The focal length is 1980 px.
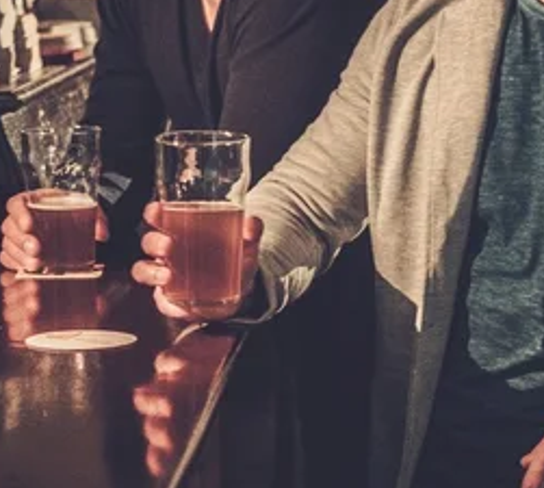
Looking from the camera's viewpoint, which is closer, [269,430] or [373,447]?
[373,447]

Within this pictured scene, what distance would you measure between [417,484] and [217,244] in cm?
39

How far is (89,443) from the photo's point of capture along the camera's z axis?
1.90m

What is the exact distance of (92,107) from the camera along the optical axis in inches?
126

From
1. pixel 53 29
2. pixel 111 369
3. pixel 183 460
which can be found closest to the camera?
pixel 183 460

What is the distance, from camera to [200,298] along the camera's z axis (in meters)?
2.30

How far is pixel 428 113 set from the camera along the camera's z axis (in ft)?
7.94

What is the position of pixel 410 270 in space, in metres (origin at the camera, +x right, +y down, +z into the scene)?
(0.17, 0.03, 2.39)

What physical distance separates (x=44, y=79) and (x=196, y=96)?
0.69 m

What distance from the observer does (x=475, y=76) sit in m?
2.36

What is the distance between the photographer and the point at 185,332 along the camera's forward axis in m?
2.39

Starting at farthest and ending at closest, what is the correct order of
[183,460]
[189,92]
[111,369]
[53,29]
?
[53,29] > [189,92] > [111,369] > [183,460]

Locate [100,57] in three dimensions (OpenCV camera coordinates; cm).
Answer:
(-27, -30, 319)

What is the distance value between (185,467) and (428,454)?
0.63 m

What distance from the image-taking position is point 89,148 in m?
2.67

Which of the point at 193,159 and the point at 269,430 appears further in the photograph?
the point at 269,430

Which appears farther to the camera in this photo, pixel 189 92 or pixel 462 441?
pixel 189 92

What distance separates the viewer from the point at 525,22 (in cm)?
240

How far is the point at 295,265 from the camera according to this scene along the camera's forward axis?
2442mm

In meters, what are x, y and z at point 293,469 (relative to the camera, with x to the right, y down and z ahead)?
(0.04, 0.39, 3.49)

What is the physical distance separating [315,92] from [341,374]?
46cm

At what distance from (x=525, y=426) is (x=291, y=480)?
4.02 feet

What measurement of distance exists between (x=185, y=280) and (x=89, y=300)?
1.12ft
